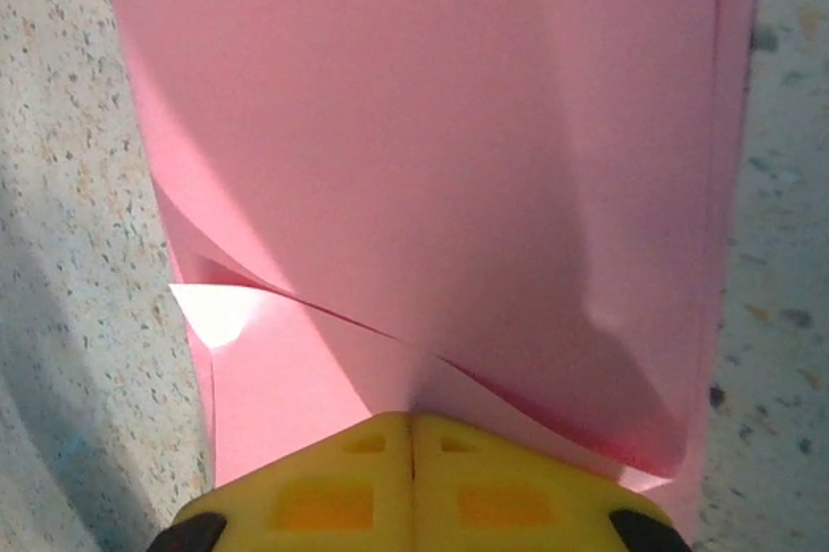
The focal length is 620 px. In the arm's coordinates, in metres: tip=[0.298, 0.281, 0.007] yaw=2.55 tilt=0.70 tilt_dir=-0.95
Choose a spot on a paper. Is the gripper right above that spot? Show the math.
Paper: pixel (421, 97)
Spot straight below the gripper: (420, 441)
Offset right in the image ≈ 0.001 m
Offset up in the image ≈ 0.052 m
Image right, in the arm's axes = (cos(yaw), sin(yaw)) = (cos(2.55), sin(2.55)) = (-0.830, 0.558)
Image up, in the arm's axes = (-sin(yaw), cos(yaw)) = (-0.558, -0.830)
Move = offset right · image right + offset up · image up = 0.001 · (-0.830, 0.558) + 0.052 · (-0.558, -0.830) = (-0.030, -0.043) m
Target = tip + move = (0.298, 0.281) + (-0.030, -0.043) = (0.268, 0.238) m
Length of the move = √((-0.030)² + (-0.043)²) = 0.052 m
Lined up (within 0.02 m)? 0.052 ≥ 0.02, so no
